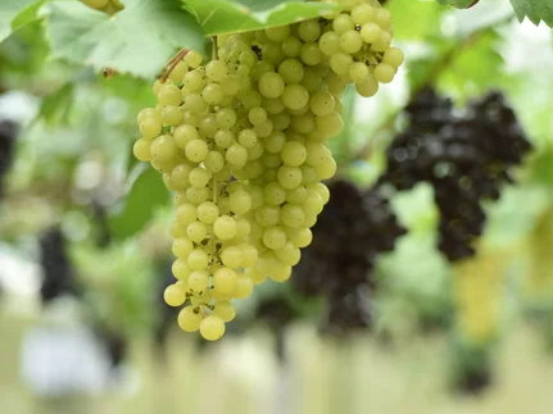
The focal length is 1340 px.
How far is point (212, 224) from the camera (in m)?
0.791
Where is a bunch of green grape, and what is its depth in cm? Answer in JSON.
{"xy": [253, 146], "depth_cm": 80.3}
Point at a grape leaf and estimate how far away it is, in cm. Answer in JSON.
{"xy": [248, 1], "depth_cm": 77.7}
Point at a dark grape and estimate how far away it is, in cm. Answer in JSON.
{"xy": [457, 160], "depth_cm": 134.6}
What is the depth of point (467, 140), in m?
1.365
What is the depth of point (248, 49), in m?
0.799
